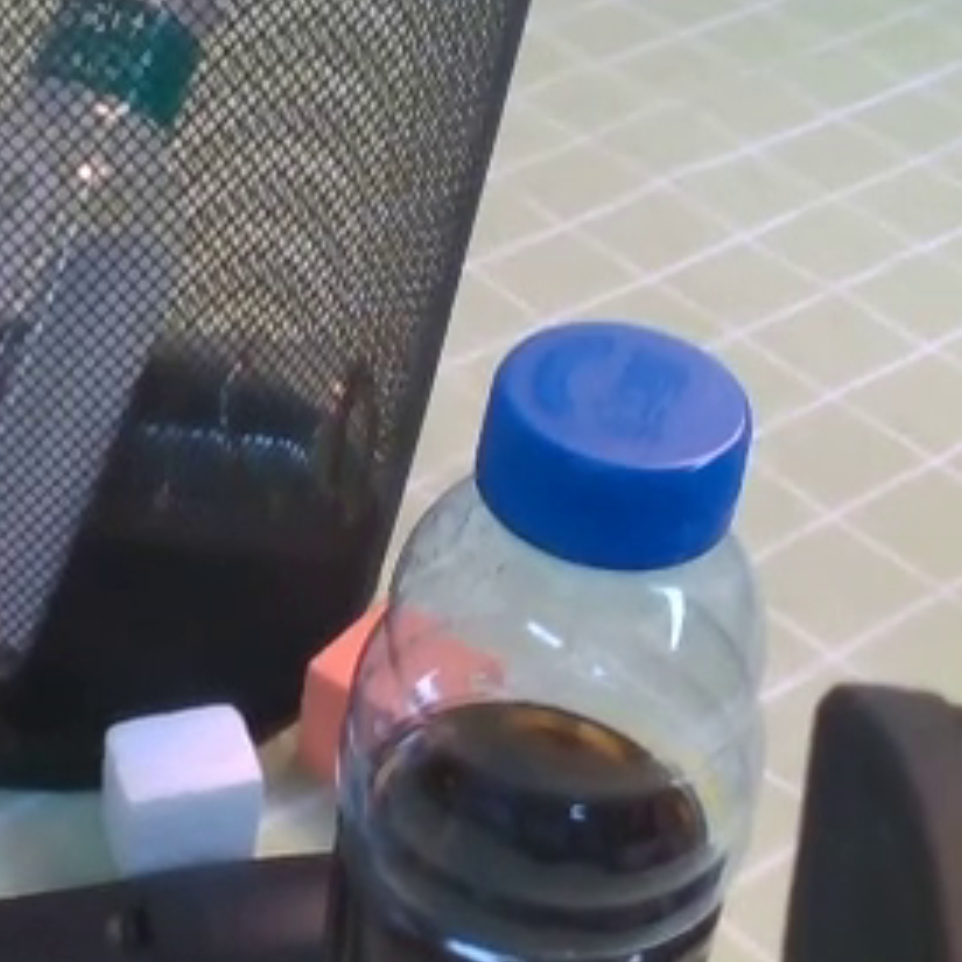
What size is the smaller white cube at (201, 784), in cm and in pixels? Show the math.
Physical size ≈ 3.7 cm
Edge pixels: (104, 800), (259, 775)
Apparent size = √((259 - 104)² + (800 - 775)²) = 157 px
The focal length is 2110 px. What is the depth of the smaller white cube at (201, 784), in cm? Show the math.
Distance = focal length × physical size / apparent size = 2110 × 3.7 / 157 = 49.7 cm
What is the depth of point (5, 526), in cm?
47.2
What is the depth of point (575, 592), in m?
0.336
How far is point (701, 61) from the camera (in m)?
0.823
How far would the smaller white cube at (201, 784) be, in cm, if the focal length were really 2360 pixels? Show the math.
Distance = focal length × physical size / apparent size = 2360 × 3.7 / 157 = 55.6 cm
